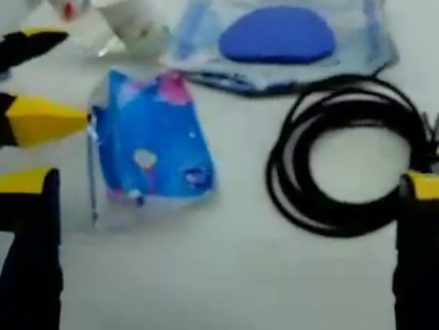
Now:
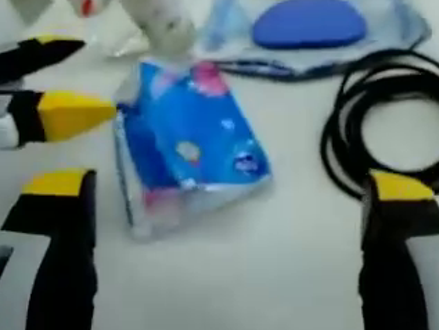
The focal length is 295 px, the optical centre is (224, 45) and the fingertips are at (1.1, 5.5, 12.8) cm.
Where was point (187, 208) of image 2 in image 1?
[141, 212]
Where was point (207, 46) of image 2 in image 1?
[175, 55]
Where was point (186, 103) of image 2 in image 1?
[149, 112]
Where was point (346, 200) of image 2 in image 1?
[283, 220]
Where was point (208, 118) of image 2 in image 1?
[167, 128]
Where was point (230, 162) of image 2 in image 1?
[181, 174]
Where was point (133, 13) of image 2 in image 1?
[109, 18]
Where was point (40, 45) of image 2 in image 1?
[26, 37]
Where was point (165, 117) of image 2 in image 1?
[128, 125]
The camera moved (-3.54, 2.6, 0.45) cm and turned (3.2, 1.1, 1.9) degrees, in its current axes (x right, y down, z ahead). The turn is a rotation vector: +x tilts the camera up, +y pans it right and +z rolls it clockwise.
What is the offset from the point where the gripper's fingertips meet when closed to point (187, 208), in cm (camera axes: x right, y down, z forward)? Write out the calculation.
Same point in image 1: (141, 212)
Lens distortion: too large to triangulate
Depth by eye: about 17.1 cm
Right of the camera: about -2.4 cm
Down from the camera: about 10.7 cm
From the fingertips = (right, down, depth) - fingertips = (-2.4, 10.7, 17.1) - (1.1, 5.5, 12.8) = (-3.5, 5.2, 4.3) cm
If I closed now, would that point be between the fingertips? no
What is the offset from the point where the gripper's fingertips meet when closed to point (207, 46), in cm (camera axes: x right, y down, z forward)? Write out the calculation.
Same point in image 1: (175, 55)
Lens distortion: small
Without the rotation = (175, 55) rotated by (-3.2, -1.1, -1.9) degrees = (170, 73)
Parallax in x = 170 - 207 = -37 px
Pixels from centre = 170 - 224 = -54 px
Depth = (focal length * move right - pixels from centre * move ahead) / parallax = (295 * (-3.54) - (-54) * 0.45) / (-37) = (-1044.3 - (-24.3)) / (-37) = -1020 / (-37) = 27.6 cm
Right of the camera = (x - centre x) * depth / focal length = (207 - 224) * 27.6 / 295 = -1.6 cm
Down from the camera = (y - centre y) * depth / focal length = (46 - 45) * 27.6 / 295 = 0.1 cm
From the fingertips = (right, down, depth) - fingertips = (-1.6, 0.1, 27.6) - (1.1, 5.5, 12.8) = (-2.7, -5.4, 14.8) cm
If I closed now, would that point be between the fingertips? no
